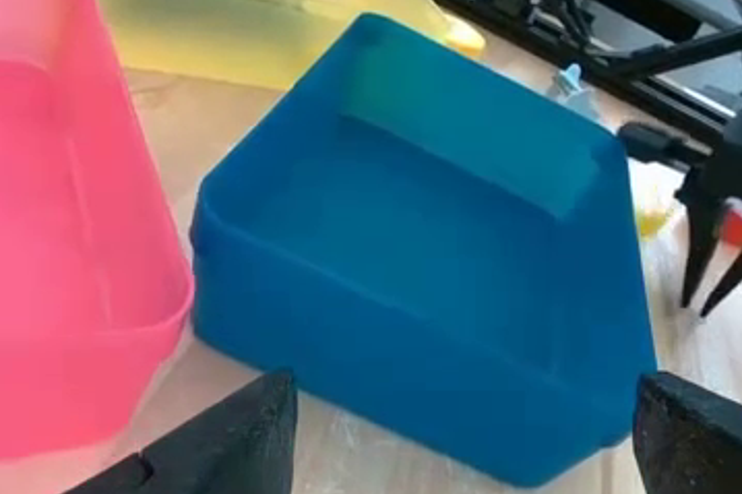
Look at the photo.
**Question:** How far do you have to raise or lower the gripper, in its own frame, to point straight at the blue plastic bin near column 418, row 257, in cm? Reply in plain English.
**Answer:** The up/down offset of the blue plastic bin near column 418, row 257 from the tool axis, in the end effector's frame, is 6.3 cm down.

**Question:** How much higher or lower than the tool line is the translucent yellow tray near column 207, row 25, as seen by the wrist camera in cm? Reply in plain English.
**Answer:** The TCP, moving up or down in the tool frame to center on the translucent yellow tray near column 207, row 25, needs to go 5.9 cm up.

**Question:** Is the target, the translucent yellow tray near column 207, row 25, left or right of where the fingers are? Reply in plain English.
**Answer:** To center on the translucent yellow tray near column 207, row 25, the arm must translate left.

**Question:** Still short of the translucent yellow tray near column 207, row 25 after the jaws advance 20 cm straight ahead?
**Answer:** yes

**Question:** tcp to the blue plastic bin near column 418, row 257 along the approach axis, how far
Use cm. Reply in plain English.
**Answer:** Ignoring sideways offset, the blue plastic bin near column 418, row 257 is ahead of the fingertips along the tool axis by 25.5 cm.

